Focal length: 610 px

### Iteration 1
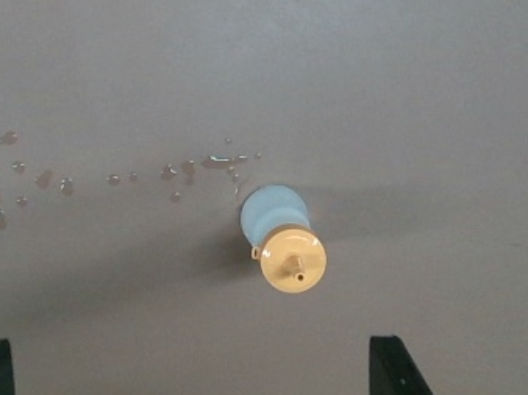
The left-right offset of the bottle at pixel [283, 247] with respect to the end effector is 54 mm right.
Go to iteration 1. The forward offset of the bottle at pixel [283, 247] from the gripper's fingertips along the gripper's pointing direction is 313 mm.

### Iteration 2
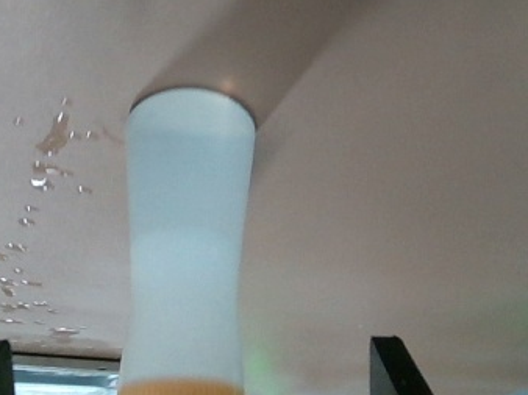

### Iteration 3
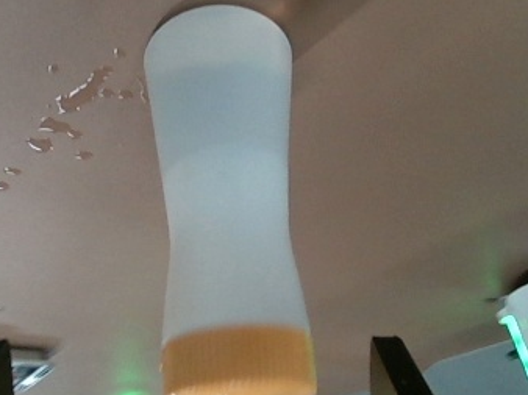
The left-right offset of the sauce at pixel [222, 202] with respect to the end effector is 7 mm right.
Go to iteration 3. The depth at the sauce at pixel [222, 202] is 228 mm.
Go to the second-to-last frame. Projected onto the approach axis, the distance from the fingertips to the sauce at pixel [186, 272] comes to 96 mm.
